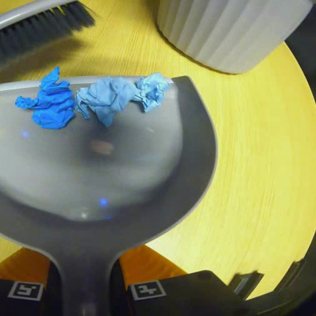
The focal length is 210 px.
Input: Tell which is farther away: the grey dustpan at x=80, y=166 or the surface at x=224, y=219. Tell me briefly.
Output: I think the surface at x=224, y=219.
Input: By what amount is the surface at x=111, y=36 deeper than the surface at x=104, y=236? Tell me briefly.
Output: That's about 7.7 cm.
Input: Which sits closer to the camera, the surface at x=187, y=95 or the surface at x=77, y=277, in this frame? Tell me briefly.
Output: Looks like the surface at x=77, y=277.
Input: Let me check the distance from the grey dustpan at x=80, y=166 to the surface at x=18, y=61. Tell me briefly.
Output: roughly 16.0 cm
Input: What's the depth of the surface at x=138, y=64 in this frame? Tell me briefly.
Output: About 19.7 cm.
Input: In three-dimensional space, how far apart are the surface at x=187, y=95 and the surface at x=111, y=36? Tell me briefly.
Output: Best guess: 13.5 cm.
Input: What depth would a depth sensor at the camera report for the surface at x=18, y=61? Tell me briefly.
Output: 15.9 cm from the camera.
